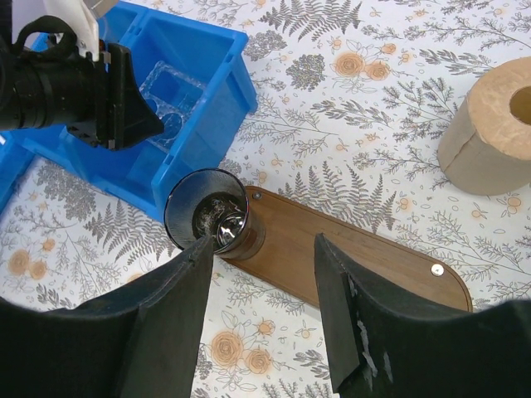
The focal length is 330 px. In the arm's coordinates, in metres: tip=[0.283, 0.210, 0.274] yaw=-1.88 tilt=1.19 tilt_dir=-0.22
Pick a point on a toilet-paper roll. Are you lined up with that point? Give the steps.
Toilet-paper roll: pixel (484, 155)
Spot straight below the gripper: (316, 283)
Offset right in the image ≈ 0.170 m
Offset up in the image ≈ 0.107 m
Image right, in the arm's axes = (cos(yaw), sin(yaw)) = (cos(-1.88), sin(-1.88)) = (-0.304, -0.953)
Image up, in the arm's axes = (-sin(yaw), cos(yaw)) = (0.953, -0.304)
Move = offset right × image right + offset up × image up = 0.170 × (-0.304, -0.953) + 0.107 × (0.953, -0.304) = (0.050, -0.195) m
Target = tip + move = (0.283, 0.210) + (0.050, -0.195) = (0.333, 0.015) m
Distance to move = √(0.050² + (-0.195)²) = 0.201 m
Lined up (within 0.02 m)? 0.201 ≥ 0.02, so no
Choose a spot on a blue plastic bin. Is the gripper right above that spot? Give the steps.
Blue plastic bin: pixel (141, 174)
Spot straight below the gripper: (316, 283)
Offset right in the image ≈ -0.250 m
Offset up in the image ≈ 0.159 m
Image right, in the arm's axes = (cos(yaw), sin(yaw)) = (cos(-1.88), sin(-1.88)) = (-0.304, -0.953)
Image up, in the arm's axes = (-sin(yaw), cos(yaw)) = (0.953, -0.304)
Move = offset right × image right + offset up × image up = -0.250 × (-0.304, -0.953) + 0.159 × (0.953, -0.304) = (0.228, 0.190) m
Target = tip + move = (0.283, 0.210) + (0.228, 0.190) = (0.511, 0.400) m
Distance to move = √(0.228² + 0.190²) = 0.297 m
Lined up (within 0.02 m)? 0.297 ≥ 0.02, so no
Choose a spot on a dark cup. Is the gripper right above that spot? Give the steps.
Dark cup: pixel (207, 205)
Spot straight below the gripper: (316, 283)
Offset right in the image ≈ -0.103 m
Offset up in the image ≈ 0.077 m
Image right, in the arm's axes = (cos(yaw), sin(yaw)) = (cos(-1.88), sin(-1.88)) = (-0.304, -0.953)
Image up, in the arm's axes = (-sin(yaw), cos(yaw)) = (0.953, -0.304)
Move = offset right × image right + offset up × image up = -0.103 × (-0.304, -0.953) + 0.077 × (0.953, -0.304) = (0.105, 0.075) m
Target = tip + move = (0.283, 0.210) + (0.105, 0.075) = (0.388, 0.285) m
Distance to move = √(0.105² + 0.075²) = 0.129 m
Lined up (within 0.02 m)? 0.129 ≥ 0.02, so no
